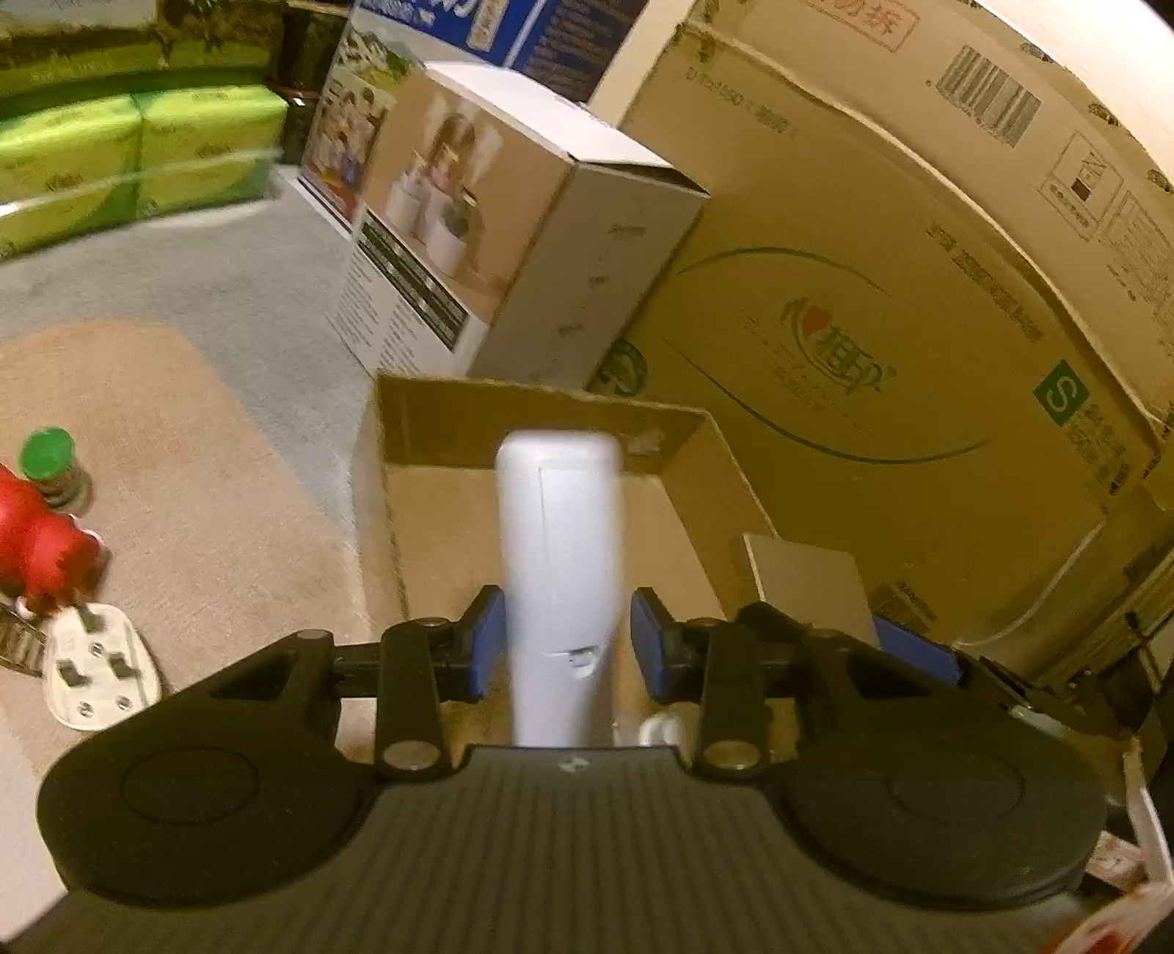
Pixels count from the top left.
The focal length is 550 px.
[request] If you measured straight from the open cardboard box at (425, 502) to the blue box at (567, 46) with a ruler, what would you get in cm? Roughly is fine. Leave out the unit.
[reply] 30
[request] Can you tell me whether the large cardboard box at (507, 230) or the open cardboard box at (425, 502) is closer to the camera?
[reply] large cardboard box
